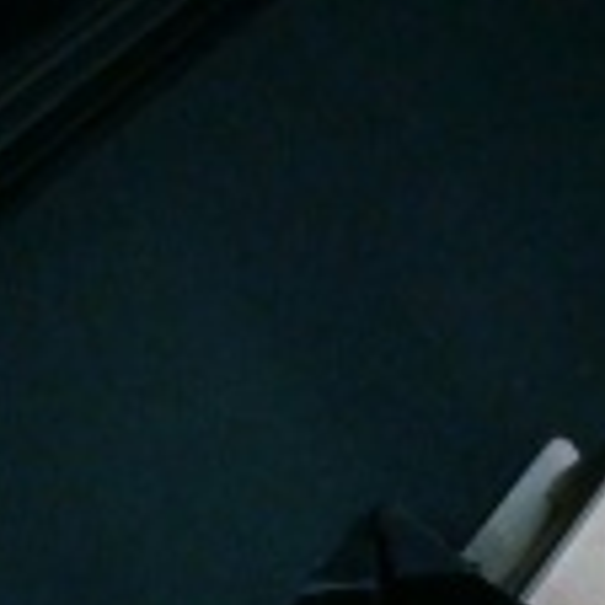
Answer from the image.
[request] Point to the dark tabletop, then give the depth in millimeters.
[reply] (x=157, y=329), 254 mm
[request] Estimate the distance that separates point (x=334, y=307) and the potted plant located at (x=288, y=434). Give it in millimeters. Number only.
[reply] no potted plant in this image
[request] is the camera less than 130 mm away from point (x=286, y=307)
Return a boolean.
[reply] false
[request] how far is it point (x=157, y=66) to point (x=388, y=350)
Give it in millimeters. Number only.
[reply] 100
